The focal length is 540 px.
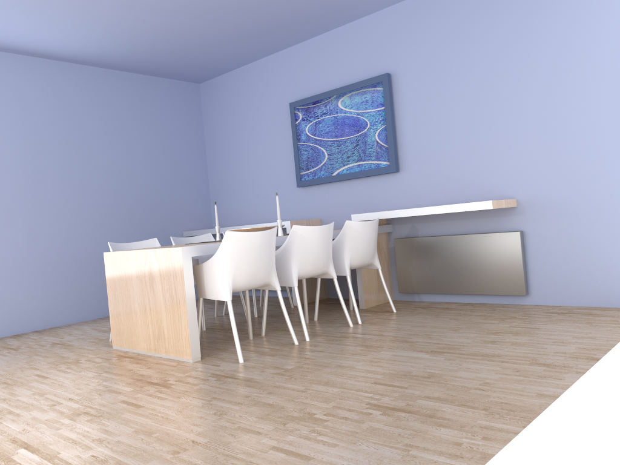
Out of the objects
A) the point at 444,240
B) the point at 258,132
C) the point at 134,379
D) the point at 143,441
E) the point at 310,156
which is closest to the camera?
the point at 143,441

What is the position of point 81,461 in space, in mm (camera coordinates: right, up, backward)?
(-832, -834, -1954)

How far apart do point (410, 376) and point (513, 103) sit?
2576mm

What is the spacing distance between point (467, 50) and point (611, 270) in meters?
2.06

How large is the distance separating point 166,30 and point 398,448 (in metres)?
4.40

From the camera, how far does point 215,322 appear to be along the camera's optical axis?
15.6 ft

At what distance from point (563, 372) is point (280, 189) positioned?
3.98 meters

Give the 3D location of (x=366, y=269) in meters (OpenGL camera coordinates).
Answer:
(0.51, -0.33, -4.80)

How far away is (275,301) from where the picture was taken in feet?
18.9

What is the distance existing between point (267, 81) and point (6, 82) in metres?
2.60

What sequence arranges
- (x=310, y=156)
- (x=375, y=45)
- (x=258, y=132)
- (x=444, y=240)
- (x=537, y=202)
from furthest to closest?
(x=258, y=132)
(x=310, y=156)
(x=375, y=45)
(x=444, y=240)
(x=537, y=202)

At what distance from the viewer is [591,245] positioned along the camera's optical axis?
12.8ft

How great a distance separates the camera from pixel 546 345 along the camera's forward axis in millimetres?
2972

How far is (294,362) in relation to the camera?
3.10m

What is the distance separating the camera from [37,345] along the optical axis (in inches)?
174

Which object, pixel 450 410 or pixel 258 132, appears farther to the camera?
pixel 258 132

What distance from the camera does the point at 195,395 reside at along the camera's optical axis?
2630 millimetres

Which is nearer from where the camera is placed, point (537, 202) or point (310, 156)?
point (537, 202)

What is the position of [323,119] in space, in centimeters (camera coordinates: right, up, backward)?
(14, 114, -542)

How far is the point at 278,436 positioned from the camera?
6.64 ft

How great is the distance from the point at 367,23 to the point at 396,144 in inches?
47.0

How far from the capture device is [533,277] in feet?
13.8

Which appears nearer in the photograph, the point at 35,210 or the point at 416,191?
the point at 416,191
